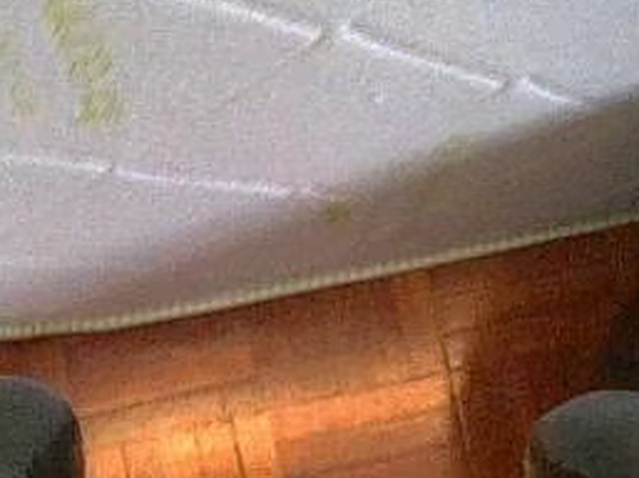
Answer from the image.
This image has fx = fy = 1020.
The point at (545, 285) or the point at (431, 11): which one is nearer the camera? point at (431, 11)
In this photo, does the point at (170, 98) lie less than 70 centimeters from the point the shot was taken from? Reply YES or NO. YES
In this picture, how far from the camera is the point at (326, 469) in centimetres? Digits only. 64
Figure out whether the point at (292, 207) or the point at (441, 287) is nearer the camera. point at (292, 207)
